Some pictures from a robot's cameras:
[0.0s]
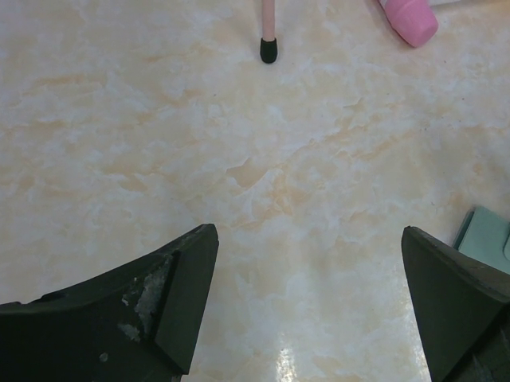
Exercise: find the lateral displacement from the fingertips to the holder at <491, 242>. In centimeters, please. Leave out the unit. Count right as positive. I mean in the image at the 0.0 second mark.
+19.2
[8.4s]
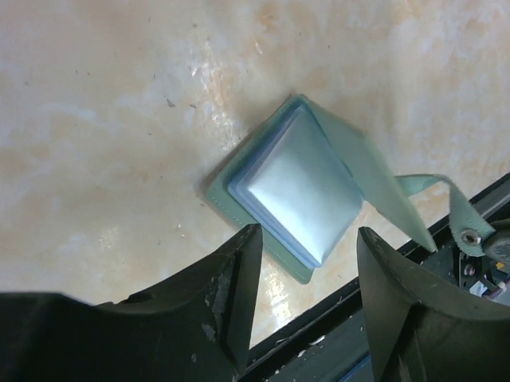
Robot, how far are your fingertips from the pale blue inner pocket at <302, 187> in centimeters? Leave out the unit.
7.1
